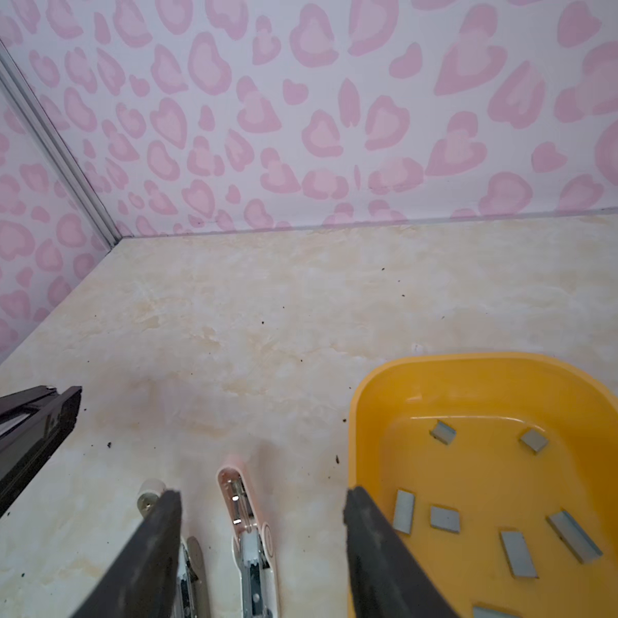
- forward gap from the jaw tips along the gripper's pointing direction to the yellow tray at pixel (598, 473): 0.092 m
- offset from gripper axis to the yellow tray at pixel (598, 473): right by 0.222 m, down by 0.103 m
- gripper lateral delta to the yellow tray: right by 0.222 m
